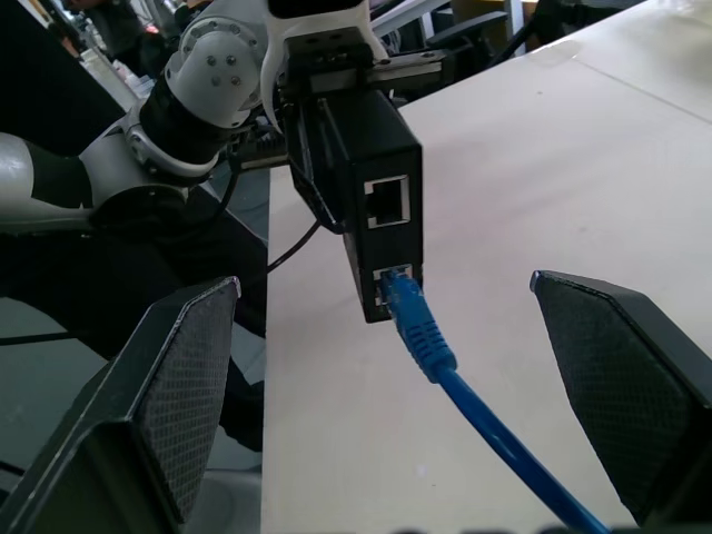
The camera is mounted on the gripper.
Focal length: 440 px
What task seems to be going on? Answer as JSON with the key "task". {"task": "plugging in or unplugging a blue network cable at a black box held by a robot arm"}
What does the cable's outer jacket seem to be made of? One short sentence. It seems to be made of flexible plastic.
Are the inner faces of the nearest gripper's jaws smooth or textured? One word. Textured
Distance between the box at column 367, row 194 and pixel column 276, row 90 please 7.5 centimeters
